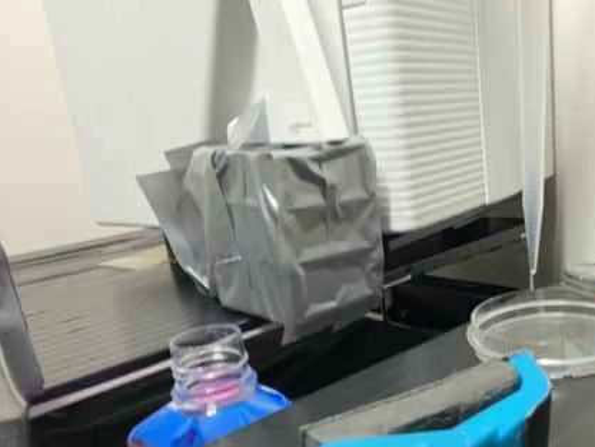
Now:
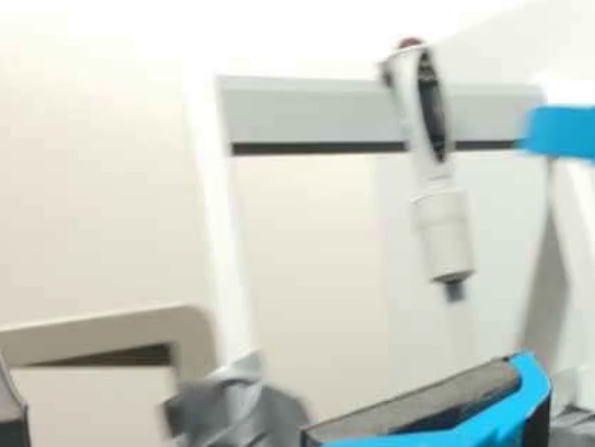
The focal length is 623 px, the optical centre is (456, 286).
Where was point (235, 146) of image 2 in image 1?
out of view
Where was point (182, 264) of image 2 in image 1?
out of view
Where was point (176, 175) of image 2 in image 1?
out of view
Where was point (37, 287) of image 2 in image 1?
out of view
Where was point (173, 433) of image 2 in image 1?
out of view
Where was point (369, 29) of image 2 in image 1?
out of view
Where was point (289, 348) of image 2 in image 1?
out of view
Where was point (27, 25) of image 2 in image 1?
out of view
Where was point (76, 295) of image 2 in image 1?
out of view
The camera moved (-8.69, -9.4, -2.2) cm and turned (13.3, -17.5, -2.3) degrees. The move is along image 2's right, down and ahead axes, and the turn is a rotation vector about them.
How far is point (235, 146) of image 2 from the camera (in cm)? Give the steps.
Same point in image 1: out of view, so can't triangulate
Depth by eye ≈ 40.2 cm
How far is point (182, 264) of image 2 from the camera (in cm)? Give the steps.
Same point in image 1: out of view, so can't triangulate
Depth by eye ≈ 122.6 cm
